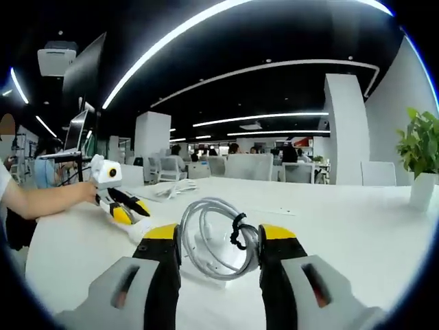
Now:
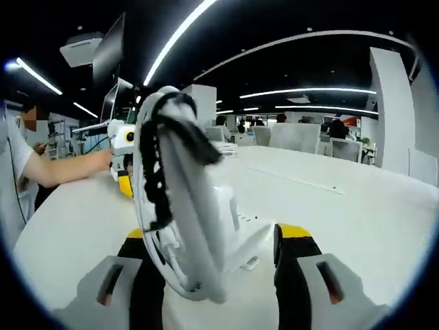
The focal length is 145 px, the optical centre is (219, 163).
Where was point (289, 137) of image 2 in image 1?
[244, 166]
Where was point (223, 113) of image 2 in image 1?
[176, 141]
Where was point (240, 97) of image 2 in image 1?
[193, 125]
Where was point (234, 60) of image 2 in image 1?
[191, 89]
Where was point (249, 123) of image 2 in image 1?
[201, 151]
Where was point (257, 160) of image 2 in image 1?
[218, 193]
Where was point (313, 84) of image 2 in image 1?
[266, 111]
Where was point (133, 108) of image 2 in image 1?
[93, 134]
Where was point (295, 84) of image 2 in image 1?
[249, 112]
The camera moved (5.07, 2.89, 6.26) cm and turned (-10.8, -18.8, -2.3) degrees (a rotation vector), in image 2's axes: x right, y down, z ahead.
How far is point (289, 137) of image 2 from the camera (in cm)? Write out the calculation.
In image 1: (244, 166)
Lens distortion: too large to triangulate
Depth ~ 108.7 cm
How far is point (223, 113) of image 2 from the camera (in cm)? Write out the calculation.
In image 1: (176, 141)
Lens distortion: small
Corrected for the turn = (176, 141) rotated by (10.8, 18.8, 2.3) degrees = (226, 112)
Shift in x = 226 - 223 = 3 px, too small to triangulate
Depth ~ 571.6 cm
